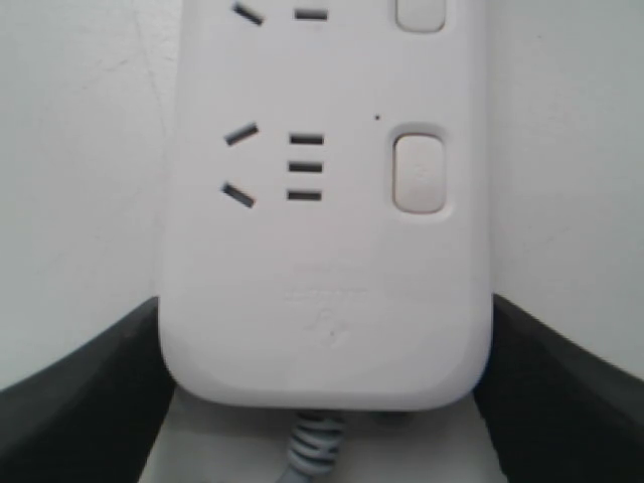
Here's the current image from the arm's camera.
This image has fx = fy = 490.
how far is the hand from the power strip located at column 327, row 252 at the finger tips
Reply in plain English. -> 30mm in a straight line.
